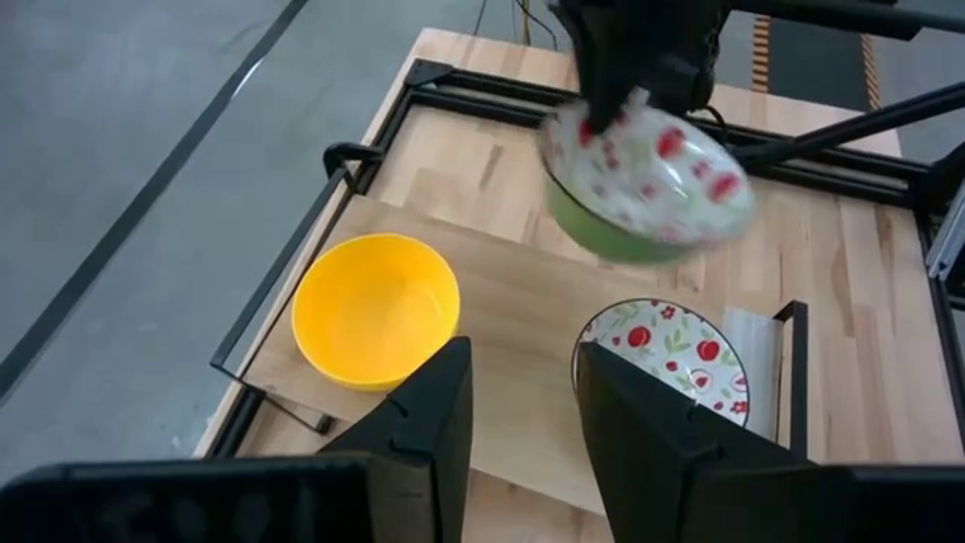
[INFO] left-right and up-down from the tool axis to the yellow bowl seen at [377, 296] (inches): 4 left / 4 down
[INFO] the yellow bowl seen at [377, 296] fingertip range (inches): 13
